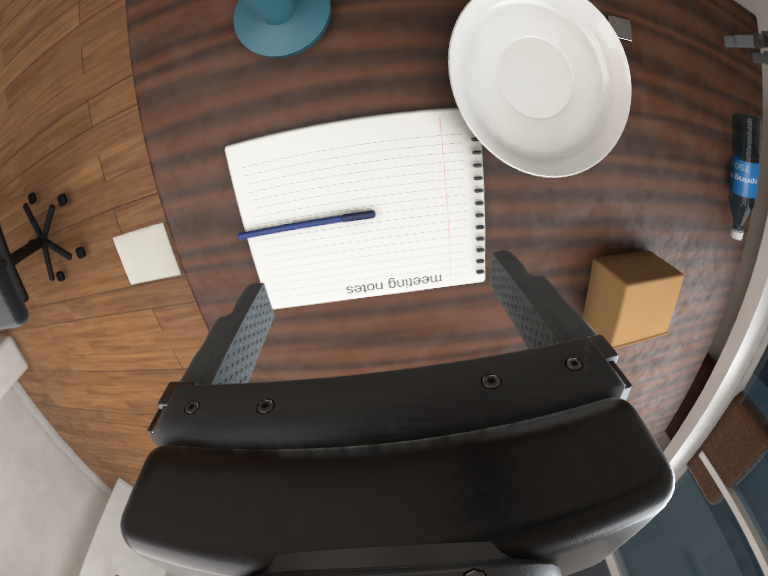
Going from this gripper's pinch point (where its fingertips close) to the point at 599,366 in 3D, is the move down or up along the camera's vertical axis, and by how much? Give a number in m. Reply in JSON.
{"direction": "down", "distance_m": 0.020}

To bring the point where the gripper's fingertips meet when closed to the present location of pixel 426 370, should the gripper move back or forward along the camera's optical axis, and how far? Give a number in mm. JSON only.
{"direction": "back", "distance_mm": 88}

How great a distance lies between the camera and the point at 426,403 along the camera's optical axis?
0.067 metres

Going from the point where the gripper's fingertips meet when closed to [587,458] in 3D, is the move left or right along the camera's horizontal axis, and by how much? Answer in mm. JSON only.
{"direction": "right", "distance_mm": 38}

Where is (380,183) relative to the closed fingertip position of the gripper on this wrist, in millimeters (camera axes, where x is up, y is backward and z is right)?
(130, -252, -2)

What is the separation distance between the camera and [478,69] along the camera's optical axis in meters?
0.344

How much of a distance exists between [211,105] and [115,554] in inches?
148.55

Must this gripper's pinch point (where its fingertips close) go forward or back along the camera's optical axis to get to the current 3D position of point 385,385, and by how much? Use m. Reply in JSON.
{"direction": "back", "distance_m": 0.091}

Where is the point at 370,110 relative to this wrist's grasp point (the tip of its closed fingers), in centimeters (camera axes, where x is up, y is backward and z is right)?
(21.7, -21.6, -1.4)

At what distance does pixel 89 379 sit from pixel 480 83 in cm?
264.0

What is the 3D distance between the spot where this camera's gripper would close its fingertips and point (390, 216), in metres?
0.289

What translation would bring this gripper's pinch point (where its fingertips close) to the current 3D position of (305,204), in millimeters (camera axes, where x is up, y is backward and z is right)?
(107, -260, -99)

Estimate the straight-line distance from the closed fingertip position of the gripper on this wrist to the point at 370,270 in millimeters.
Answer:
311

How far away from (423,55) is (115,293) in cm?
176.1

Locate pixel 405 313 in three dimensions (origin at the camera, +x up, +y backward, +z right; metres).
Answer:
(-0.039, -0.522, 0.033)

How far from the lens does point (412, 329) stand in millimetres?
537

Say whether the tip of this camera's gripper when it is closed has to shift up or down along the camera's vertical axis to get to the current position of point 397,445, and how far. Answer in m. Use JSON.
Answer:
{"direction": "down", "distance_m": 0.031}

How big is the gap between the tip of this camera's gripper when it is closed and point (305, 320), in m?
0.381

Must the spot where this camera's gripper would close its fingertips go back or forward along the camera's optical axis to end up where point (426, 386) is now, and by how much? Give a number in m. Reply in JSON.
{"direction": "back", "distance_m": 0.093}

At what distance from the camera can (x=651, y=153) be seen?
400 mm
